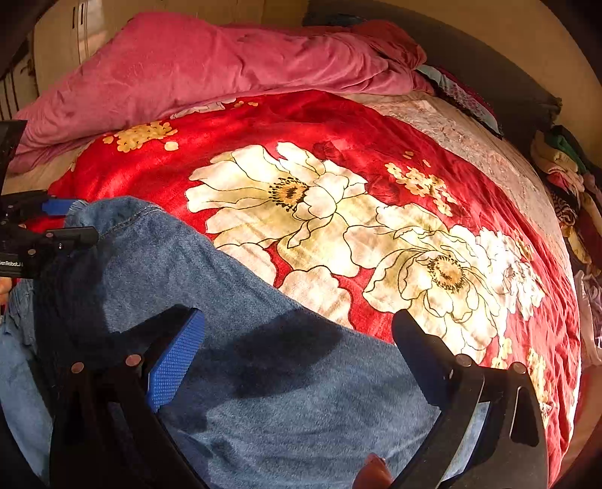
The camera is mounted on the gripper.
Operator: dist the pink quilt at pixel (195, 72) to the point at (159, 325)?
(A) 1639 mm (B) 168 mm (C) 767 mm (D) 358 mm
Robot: D
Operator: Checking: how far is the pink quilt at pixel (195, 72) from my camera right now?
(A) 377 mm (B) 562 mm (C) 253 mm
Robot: C
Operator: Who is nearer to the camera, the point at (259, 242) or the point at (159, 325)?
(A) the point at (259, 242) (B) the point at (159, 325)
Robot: B
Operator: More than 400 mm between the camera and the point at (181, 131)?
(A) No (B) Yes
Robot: A
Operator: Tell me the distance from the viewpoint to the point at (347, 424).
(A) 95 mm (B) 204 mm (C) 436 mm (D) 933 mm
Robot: A
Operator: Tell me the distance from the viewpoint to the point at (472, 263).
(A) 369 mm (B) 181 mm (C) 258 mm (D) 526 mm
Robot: B
